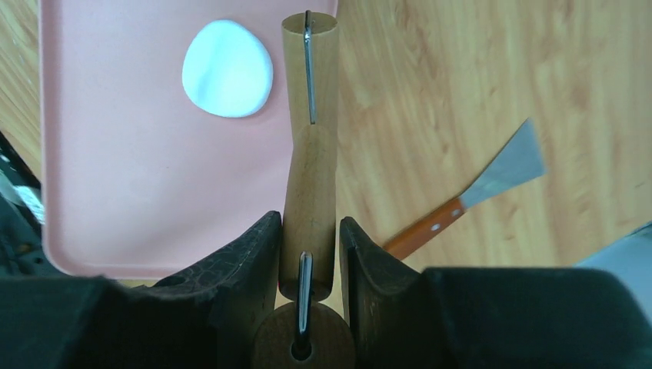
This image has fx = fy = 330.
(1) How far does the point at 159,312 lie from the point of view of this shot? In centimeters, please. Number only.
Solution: 4.6
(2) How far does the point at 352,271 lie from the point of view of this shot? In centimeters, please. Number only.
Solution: 9.8
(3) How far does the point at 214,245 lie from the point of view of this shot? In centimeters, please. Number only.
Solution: 33.0
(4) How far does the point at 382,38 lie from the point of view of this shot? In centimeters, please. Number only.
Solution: 32.2
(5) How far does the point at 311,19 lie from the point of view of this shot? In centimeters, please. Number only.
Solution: 15.8
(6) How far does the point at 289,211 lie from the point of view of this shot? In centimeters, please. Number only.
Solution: 13.5
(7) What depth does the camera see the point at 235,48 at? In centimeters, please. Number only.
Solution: 27.1
